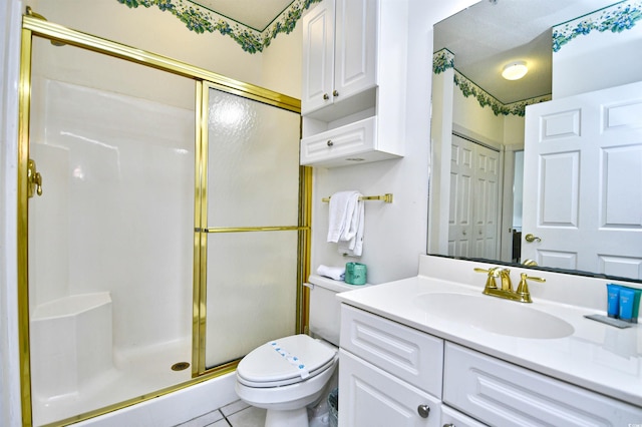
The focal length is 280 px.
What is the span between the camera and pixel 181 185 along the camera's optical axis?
7.27ft

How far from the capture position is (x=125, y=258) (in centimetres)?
202

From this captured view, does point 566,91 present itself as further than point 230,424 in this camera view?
No

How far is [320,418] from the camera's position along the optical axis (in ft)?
4.68

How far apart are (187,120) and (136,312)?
4.91ft

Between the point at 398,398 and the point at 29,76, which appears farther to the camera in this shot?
the point at 29,76

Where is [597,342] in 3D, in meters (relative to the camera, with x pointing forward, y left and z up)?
(0.67, -0.67, -0.31)

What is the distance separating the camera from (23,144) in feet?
3.66

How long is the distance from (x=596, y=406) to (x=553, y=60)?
110 cm

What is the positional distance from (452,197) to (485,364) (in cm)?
81

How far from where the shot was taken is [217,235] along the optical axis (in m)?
1.59

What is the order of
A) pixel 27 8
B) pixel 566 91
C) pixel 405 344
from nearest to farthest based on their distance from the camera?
pixel 405 344, pixel 566 91, pixel 27 8

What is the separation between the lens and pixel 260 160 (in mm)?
1754

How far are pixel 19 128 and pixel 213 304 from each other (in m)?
1.14

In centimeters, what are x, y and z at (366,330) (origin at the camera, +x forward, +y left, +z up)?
(93, -15, -39)

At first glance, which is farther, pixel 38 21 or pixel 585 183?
pixel 38 21

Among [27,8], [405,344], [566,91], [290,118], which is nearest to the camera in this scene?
[405,344]

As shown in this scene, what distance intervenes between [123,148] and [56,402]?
60.8 inches

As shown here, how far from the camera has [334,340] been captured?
5.08 feet

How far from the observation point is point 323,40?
60.9 inches

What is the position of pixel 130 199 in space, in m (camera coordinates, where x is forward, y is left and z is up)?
(2.04, 1.39, 0.10)

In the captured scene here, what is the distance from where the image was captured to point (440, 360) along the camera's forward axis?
728mm

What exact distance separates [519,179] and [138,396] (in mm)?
2035
